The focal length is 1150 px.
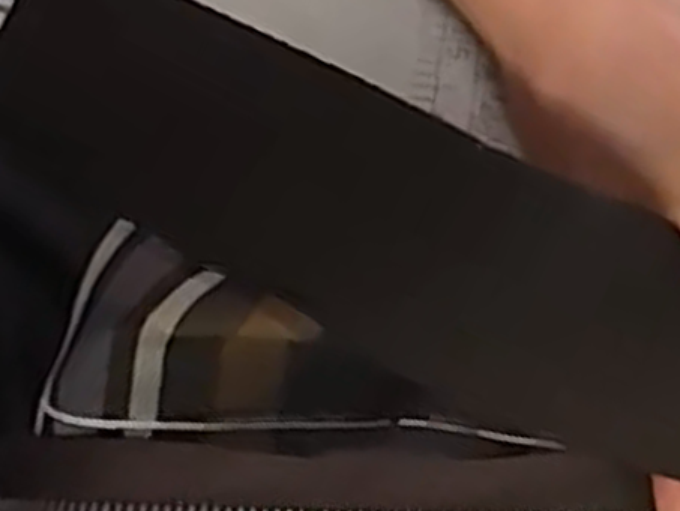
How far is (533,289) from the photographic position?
0.226 m

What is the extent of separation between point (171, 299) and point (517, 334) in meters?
0.072

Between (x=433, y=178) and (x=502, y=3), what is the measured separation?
0.042 m

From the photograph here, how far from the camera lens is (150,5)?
27.4 cm

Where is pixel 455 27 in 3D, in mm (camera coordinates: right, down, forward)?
(27, -54, 272)

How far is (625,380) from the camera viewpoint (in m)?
0.228

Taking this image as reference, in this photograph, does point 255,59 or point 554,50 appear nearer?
point 554,50

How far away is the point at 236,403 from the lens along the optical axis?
9.87 inches

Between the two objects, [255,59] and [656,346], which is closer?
[656,346]

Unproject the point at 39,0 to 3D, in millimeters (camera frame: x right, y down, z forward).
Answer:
(-73, -63, 294)

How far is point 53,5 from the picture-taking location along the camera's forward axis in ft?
0.956

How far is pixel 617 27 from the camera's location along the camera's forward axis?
22.1cm

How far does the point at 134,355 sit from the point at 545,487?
90 millimetres

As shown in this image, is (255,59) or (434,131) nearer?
(434,131)

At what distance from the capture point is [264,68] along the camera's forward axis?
0.822ft

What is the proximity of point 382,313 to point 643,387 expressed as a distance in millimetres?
55

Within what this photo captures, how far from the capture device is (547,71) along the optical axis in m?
0.232

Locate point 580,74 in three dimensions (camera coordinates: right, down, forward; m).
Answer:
(0.048, -0.036, 0.226)

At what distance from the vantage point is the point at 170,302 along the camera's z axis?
0.247m

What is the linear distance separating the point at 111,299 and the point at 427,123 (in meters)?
0.079

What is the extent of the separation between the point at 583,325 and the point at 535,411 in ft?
0.071
